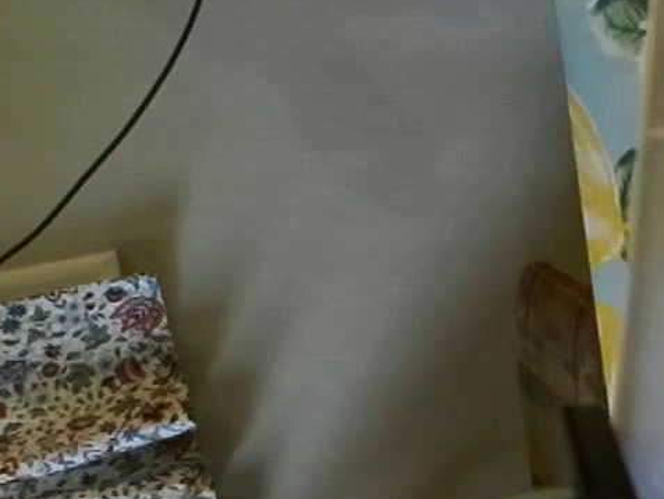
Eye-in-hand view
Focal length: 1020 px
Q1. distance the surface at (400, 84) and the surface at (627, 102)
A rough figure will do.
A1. Best guess: 42 inches.

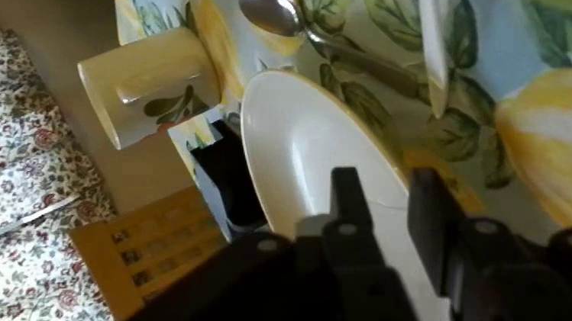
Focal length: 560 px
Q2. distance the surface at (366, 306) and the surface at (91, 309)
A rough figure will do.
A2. Best guess: 61 inches.

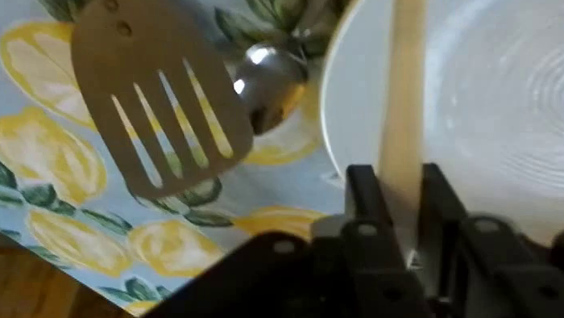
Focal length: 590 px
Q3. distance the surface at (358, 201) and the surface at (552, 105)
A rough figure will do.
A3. Best guess: 5 inches.

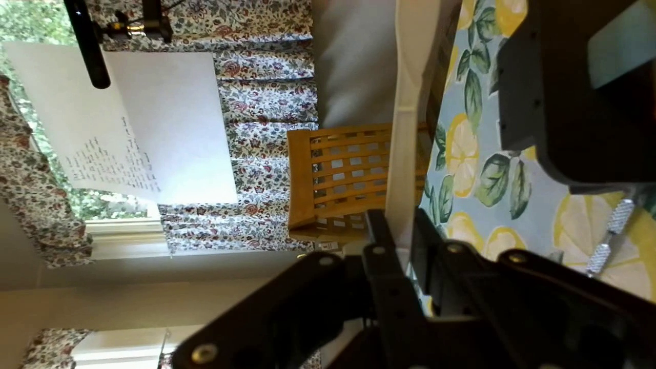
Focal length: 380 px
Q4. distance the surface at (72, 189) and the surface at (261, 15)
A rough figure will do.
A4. Best guess: 41 inches.

